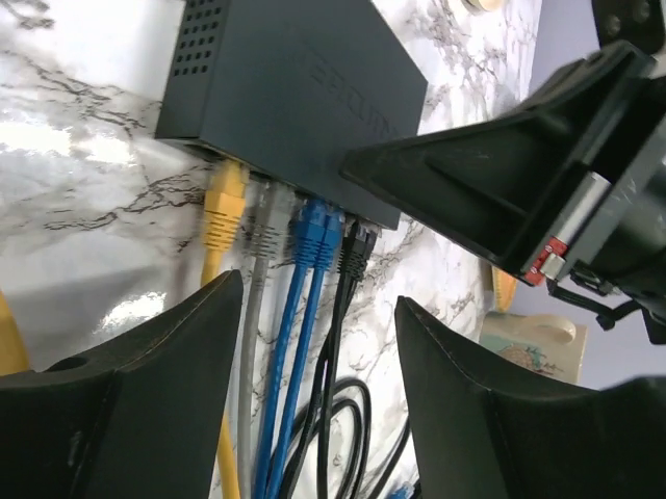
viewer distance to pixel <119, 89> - 13 centimeters
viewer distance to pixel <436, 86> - 34 centimeters
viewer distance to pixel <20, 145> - 11 centimeters
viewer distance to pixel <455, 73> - 37 centimeters
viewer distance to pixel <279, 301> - 21 centimeters
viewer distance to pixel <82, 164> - 12 centimeters
